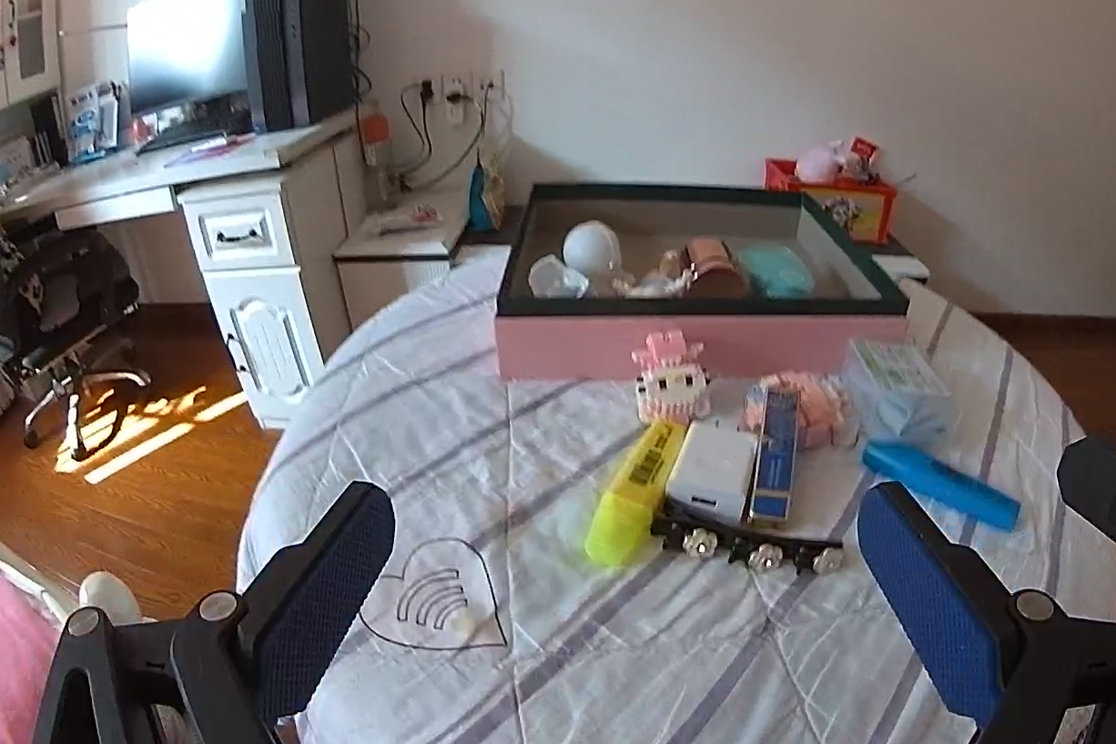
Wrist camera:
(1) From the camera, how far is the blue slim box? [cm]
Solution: 27.2 centimeters
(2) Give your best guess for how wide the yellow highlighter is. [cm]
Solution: 2.7 centimeters
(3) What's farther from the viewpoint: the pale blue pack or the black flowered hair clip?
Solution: the pale blue pack
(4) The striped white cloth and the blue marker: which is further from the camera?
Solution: the blue marker
